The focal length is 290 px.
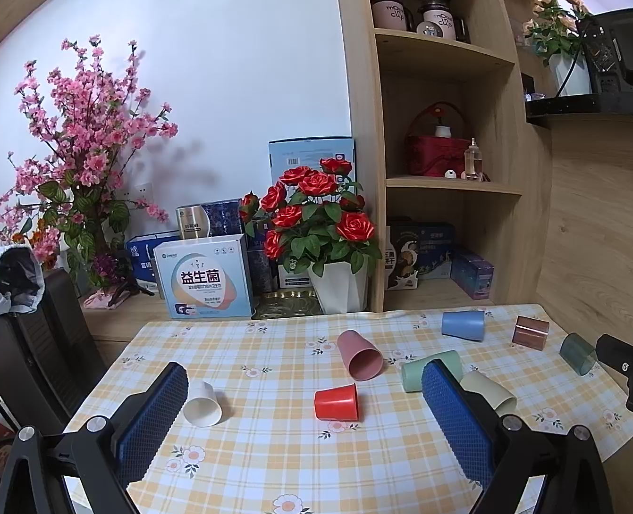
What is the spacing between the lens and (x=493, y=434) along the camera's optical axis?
62 millimetres

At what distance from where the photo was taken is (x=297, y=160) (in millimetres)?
900

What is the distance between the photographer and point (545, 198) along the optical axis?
64.7cm

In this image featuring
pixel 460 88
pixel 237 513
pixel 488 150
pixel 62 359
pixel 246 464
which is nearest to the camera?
pixel 237 513

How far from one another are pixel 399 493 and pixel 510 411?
0.24 meters

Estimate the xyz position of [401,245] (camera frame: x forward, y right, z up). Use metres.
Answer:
(0.910, 0.275, 0.040)

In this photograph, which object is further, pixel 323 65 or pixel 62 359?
pixel 323 65

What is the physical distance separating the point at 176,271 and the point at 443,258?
0.91 meters

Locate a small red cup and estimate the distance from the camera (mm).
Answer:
[337, 402], 410 mm

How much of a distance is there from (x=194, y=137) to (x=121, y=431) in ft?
3.56

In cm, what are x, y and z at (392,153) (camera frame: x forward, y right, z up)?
(94.5, 26.5, 36.1)

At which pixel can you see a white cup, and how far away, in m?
[203, 405], 0.438 m

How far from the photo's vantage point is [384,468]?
1.079 feet

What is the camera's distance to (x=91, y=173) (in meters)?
0.54

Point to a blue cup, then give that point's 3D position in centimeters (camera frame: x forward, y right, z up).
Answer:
(463, 326), at (60.5, 34.6, -15.5)

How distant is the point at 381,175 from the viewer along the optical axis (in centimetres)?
63.4

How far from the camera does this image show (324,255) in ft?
2.19

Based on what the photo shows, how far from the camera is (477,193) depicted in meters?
0.89

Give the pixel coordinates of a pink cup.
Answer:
(360, 355)

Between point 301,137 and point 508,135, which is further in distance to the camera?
point 301,137

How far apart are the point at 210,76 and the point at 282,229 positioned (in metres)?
0.71
